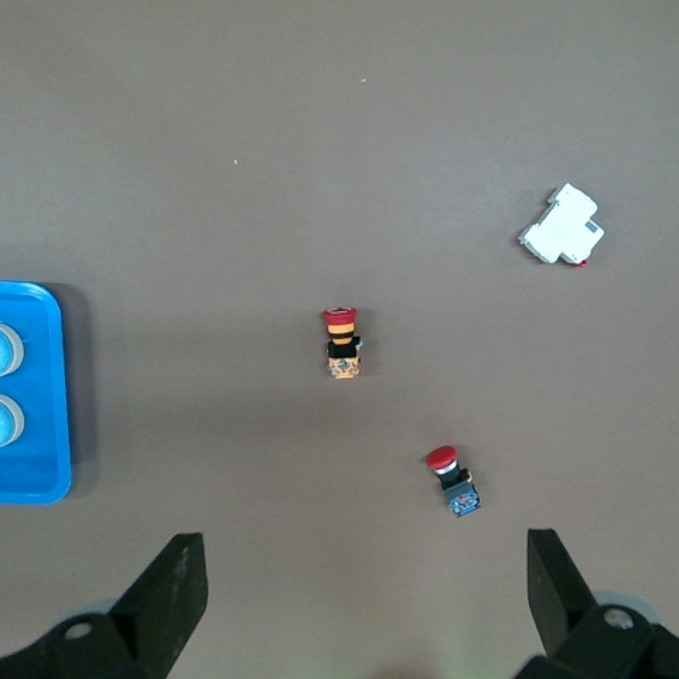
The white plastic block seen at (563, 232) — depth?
58.6 centimetres.
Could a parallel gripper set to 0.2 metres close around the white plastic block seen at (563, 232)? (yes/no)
Yes.
